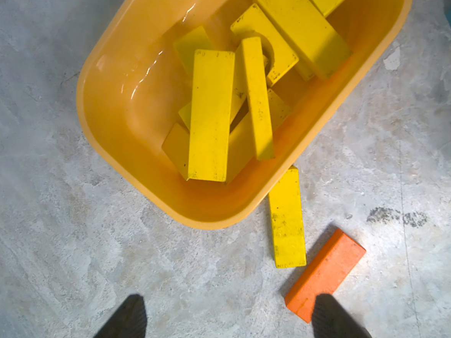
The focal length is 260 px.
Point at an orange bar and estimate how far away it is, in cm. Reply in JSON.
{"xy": [337, 259], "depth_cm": 24.6}
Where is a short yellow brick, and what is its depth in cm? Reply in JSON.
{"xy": [285, 204], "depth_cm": 24.5}
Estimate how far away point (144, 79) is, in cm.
24.9
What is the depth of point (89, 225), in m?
0.272
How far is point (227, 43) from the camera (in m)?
0.244
